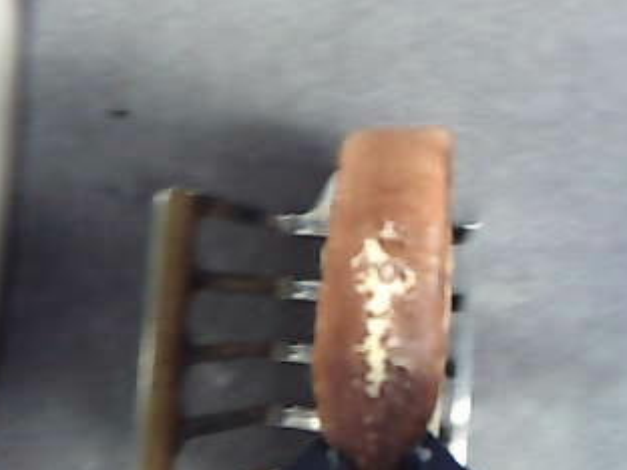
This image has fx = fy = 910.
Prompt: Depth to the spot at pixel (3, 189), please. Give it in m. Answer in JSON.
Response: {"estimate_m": 0.280}

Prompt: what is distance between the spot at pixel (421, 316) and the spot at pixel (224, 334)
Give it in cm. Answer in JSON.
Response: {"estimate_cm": 16.5}

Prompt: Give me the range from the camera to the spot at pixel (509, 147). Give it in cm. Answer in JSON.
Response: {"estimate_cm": 26.2}

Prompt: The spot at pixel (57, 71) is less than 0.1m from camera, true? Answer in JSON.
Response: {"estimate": false}

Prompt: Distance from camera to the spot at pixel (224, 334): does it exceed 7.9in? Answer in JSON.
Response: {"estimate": true}

